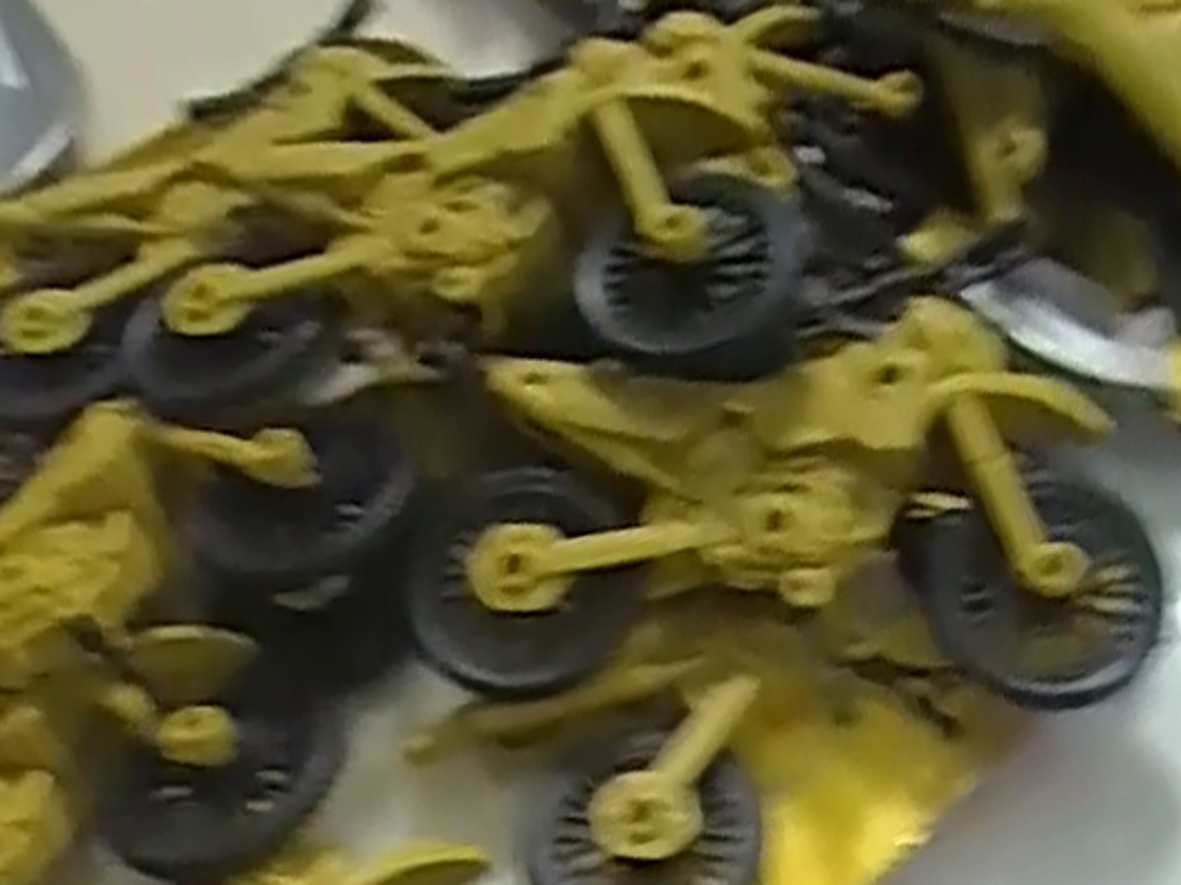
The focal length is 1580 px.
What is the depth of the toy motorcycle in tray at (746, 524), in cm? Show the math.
Endpoints: (405, 573), (1165, 587)
Real size ≈ 12.4 cm
Size in pixels = √((1165 - 405)² + (587 - 573)²) = 760 px
Distance from the camera = focal length · real size / size in pixels = 1580 · 12.4 / 760 = 25.8 cm
